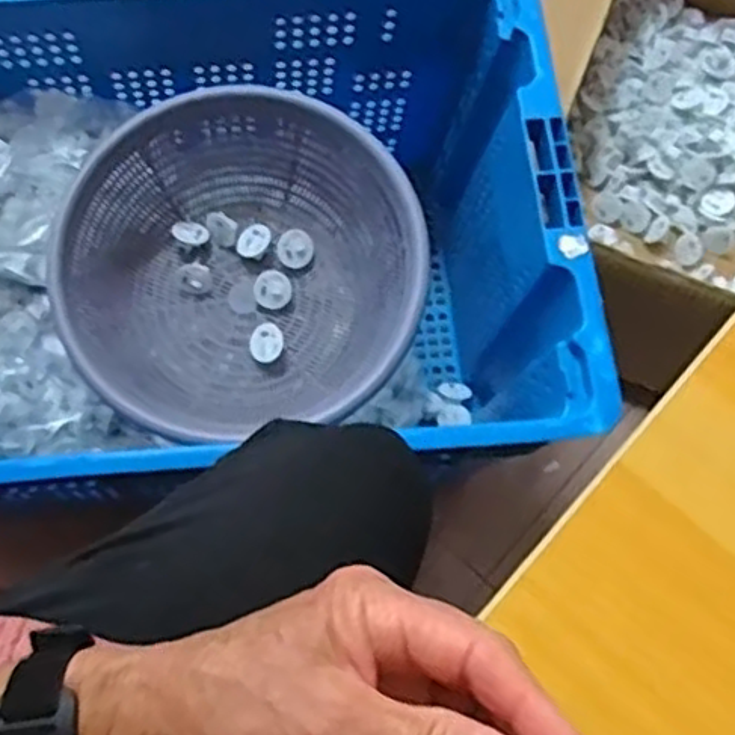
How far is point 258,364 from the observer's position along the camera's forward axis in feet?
2.570

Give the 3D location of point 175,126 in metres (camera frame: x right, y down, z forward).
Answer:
(-0.166, -0.206, 0.754)

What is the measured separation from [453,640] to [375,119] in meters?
0.704

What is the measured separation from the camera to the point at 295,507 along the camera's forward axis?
0.533 m

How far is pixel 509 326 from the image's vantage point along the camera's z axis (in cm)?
77.6

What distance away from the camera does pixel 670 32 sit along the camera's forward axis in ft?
3.480

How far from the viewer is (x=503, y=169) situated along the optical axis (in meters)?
0.770

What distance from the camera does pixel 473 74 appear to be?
80.6 centimetres

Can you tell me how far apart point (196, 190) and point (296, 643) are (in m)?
0.604

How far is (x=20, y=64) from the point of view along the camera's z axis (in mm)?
753

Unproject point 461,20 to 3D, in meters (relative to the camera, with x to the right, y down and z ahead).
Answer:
(0.076, -0.299, 0.782)

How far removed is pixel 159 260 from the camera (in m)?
0.793

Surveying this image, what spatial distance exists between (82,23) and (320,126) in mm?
233

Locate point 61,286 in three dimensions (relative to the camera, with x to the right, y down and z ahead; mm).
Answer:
(-248, -66, 706)

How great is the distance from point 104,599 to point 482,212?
505mm

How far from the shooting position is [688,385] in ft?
1.298
